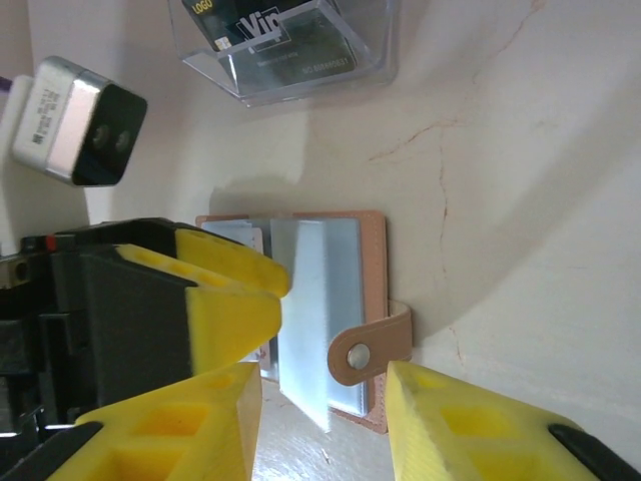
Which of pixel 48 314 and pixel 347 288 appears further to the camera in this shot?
pixel 347 288

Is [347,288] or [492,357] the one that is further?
[347,288]

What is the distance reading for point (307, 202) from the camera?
0.684 ft

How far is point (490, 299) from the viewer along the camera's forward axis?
0.15 meters

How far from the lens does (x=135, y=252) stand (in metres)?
0.14

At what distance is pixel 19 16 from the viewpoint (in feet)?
1.95

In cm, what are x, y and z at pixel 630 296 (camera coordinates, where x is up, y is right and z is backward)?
(-1.7, 9.3, -11.6)

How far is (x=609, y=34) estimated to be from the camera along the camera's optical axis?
0.375 feet

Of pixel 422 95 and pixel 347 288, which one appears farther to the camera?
pixel 347 288

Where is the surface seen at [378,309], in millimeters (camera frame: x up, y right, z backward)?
(-30, 26, -174)

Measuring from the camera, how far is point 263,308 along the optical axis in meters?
0.15

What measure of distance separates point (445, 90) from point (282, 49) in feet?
0.26

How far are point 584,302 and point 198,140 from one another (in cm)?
24.8

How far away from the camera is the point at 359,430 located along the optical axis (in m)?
0.20

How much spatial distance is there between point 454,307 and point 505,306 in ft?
0.07

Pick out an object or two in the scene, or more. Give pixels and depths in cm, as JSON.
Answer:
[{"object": "dark credit card", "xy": [285, 45], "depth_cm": 18.1}]

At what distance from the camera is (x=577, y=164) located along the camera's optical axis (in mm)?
123

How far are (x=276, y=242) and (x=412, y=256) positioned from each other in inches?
3.12
